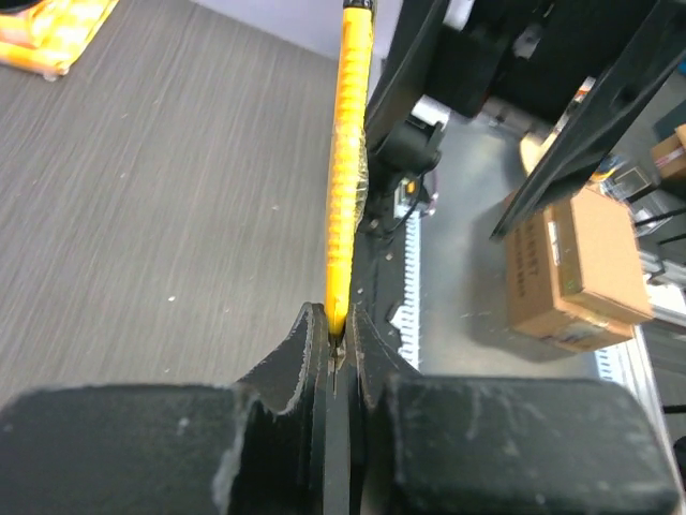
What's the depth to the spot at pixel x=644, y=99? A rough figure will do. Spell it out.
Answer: one hundred ninety millimetres
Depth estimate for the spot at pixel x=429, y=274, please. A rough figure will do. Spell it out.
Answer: six hundred thirty-six millimetres
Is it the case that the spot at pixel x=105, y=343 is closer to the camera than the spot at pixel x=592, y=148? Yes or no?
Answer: no
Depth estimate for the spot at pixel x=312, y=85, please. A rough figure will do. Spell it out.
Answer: seven hundred twenty-three millimetres
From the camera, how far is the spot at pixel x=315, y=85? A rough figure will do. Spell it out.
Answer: seven hundred twenty-six millimetres
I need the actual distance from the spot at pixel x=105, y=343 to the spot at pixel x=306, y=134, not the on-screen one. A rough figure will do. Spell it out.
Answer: four hundred fourteen millimetres
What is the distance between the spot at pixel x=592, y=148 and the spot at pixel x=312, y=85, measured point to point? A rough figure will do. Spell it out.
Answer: five hundred ninety-three millimetres
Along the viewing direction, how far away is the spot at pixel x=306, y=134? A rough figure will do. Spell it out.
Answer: six hundred sixty-seven millimetres
